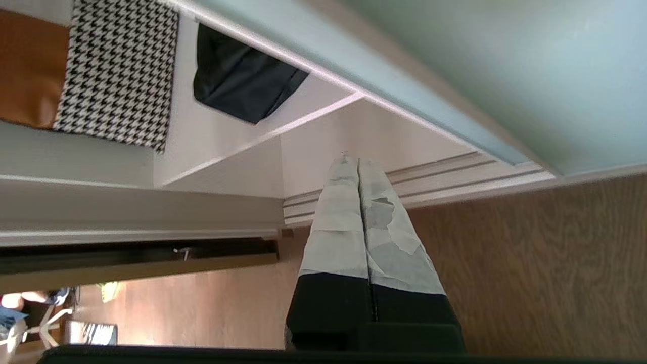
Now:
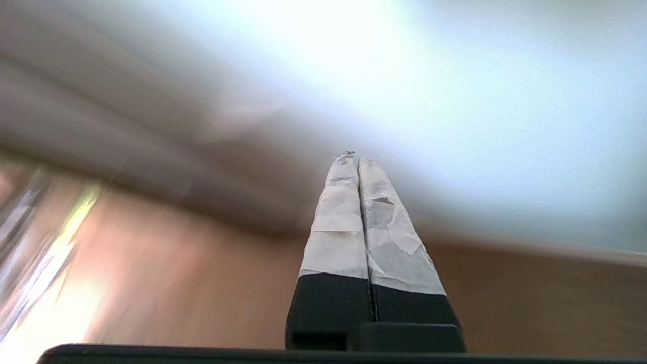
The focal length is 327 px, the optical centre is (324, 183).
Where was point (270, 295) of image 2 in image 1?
[272, 315]
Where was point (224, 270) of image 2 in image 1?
[228, 305]
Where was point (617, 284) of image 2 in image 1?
[536, 210]
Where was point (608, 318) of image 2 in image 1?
[537, 242]
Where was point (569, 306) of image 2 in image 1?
[505, 242]
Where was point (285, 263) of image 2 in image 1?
[275, 282]
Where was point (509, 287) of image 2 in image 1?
[455, 242]
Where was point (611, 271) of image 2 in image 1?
[529, 199]
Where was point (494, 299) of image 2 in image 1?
[446, 256]
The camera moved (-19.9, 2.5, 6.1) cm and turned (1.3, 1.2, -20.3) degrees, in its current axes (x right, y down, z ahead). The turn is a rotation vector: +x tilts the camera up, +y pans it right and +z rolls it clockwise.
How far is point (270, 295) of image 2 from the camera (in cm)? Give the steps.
Match in image 1: (272, 315)
Lens distortion: small
Without the rotation = (272, 315) rotated by (-1.3, -1.2, 20.3) degrees = (220, 296)
Disparity in x = 220 - 270 = -50 px
Pixels from centre = 220 - 324 = -104 px
Depth = (focal length · move right - pixels from centre · move ahead) / disparity = (327 · (-19.9) - (-104) · 6.1) / (-50) = (-6507.3 - (-634.4)) / (-50) = -5872.9 / (-50) = 117.5 cm
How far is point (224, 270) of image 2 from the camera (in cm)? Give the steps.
Match in image 1: (228, 305)
Lens distortion: small
Without the rotation = (228, 305) rotated by (-1.3, -1.2, 20.3) degrees = (182, 271)
Disparity in x = 182 - 224 = -42 px
Pixels from centre = 182 - 324 = -142 px
Depth = (focal length · move right - pixels from centre · move ahead) / disparity = (327 · (-19.9) - (-142) · 6.1) / (-42) = (-6507.3 - (-866.2)) / (-42) = -5641.1 / (-42) = 134.3 cm
